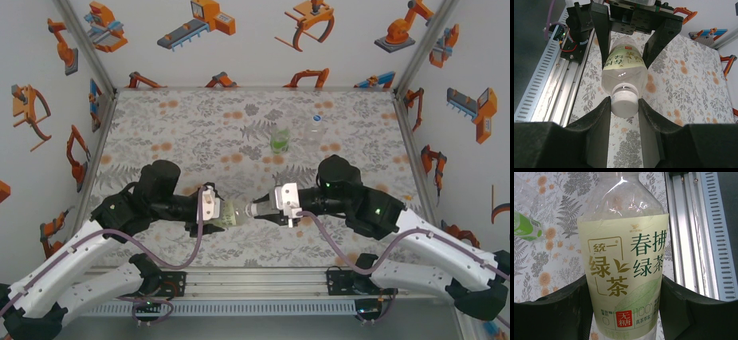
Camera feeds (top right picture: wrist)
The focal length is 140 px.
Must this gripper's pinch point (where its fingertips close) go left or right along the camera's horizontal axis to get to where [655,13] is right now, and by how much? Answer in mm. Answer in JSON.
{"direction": "right", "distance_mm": 36}

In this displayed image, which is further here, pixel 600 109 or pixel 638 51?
pixel 638 51

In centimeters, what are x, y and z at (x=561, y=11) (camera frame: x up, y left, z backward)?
(27.8, 24.9, -52.3)

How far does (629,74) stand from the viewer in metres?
0.172

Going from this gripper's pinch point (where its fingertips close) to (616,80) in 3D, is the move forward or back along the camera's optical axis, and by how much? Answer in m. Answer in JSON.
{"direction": "forward", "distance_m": 0.024}

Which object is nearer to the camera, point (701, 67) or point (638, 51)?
point (638, 51)

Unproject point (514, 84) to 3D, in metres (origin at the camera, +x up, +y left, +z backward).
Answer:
(-0.004, 0.306, -0.373)

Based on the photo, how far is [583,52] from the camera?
0.476 metres

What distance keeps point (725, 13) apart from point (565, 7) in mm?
750

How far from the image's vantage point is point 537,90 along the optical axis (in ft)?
1.273

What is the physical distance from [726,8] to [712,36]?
0.180m

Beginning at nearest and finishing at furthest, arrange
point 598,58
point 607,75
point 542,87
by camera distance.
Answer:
1. point 607,75
2. point 542,87
3. point 598,58

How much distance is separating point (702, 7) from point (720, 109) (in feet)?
1.630

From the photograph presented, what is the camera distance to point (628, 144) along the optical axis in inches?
16.57

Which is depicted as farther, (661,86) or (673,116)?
(661,86)

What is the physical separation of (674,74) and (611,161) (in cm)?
42.9

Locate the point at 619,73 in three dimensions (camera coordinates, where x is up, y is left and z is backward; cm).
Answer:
(1.2, 0.9, -17.2)

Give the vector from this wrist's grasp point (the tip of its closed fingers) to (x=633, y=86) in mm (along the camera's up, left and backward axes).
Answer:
(16, -10, -9)

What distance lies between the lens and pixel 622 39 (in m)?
0.270

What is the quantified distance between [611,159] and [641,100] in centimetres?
32.8

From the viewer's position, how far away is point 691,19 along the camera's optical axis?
0.733 m

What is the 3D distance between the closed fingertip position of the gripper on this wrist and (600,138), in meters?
0.065

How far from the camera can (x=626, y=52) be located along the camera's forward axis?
21.1cm

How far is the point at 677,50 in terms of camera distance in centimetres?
68.4

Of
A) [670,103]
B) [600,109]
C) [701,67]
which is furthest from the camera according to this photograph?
[701,67]

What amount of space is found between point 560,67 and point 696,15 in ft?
2.309

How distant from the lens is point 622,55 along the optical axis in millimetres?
205
